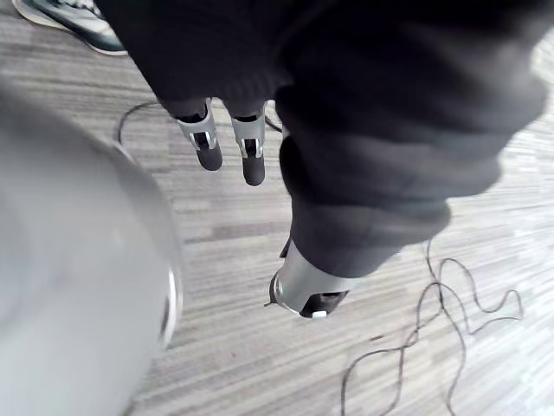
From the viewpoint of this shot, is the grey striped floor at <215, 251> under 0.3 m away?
no
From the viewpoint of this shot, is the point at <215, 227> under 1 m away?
yes
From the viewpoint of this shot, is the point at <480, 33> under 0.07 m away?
yes
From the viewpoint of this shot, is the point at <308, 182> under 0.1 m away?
yes
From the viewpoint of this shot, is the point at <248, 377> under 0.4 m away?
no
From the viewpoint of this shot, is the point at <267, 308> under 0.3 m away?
no
